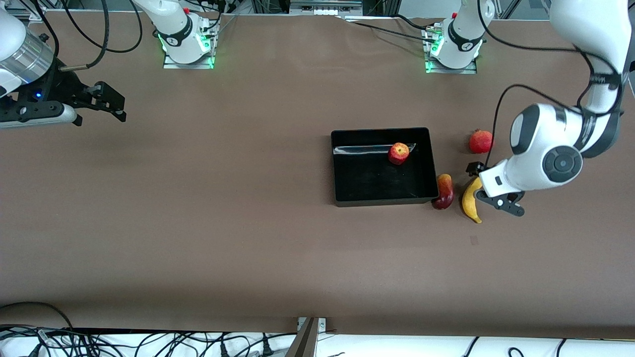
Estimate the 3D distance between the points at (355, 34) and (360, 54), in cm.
8.9
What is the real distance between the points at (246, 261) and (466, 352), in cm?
70.7
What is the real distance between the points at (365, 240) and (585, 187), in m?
0.778
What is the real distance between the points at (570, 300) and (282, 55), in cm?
127.7
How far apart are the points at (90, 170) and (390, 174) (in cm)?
103.8
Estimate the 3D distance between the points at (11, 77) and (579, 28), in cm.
93.3
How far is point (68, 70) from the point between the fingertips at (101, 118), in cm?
14.1
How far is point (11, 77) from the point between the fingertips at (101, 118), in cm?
20.6
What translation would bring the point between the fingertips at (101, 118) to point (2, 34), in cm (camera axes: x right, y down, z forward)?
3.0, -6.8, -24.2
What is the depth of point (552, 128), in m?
0.619
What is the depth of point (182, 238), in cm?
104.6
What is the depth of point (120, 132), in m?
1.168
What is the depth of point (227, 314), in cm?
97.3
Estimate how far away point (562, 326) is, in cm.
96.2
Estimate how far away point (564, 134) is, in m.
0.611
